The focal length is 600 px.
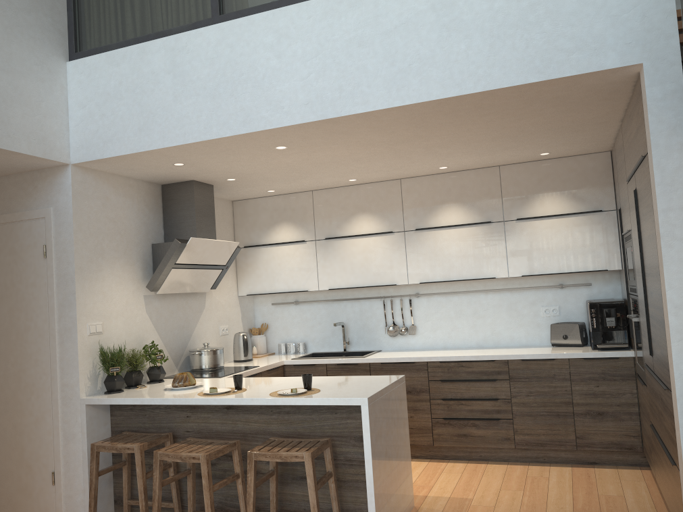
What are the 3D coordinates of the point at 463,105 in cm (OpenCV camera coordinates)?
(67, -83, 328)

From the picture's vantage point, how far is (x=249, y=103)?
3.54m

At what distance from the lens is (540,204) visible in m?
4.93

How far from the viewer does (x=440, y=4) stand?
3155 millimetres

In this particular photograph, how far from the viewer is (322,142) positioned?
12.7ft

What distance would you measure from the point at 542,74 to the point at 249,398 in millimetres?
2358

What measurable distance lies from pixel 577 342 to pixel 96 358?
145 inches

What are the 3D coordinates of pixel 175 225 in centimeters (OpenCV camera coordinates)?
(-134, -25, 484)

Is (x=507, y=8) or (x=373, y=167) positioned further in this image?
(x=373, y=167)

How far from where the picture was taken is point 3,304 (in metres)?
4.17

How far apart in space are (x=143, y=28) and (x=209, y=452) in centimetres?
269

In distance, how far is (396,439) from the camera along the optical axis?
3.66 meters

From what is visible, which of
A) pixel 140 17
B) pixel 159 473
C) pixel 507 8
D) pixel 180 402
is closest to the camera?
pixel 507 8

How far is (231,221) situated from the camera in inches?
232

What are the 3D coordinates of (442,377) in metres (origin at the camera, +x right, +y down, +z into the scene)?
(0.82, 1.00, 4.90)

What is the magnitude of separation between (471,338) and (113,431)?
3.07m

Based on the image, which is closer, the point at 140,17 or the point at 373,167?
the point at 140,17

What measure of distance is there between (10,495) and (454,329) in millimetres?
3695

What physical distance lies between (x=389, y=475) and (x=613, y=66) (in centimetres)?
248

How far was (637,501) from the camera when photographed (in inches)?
147

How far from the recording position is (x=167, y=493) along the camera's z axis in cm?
391

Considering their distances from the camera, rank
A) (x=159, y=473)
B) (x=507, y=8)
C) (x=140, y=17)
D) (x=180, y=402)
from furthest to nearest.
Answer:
1. (x=140, y=17)
2. (x=180, y=402)
3. (x=159, y=473)
4. (x=507, y=8)

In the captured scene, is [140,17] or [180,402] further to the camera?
[140,17]
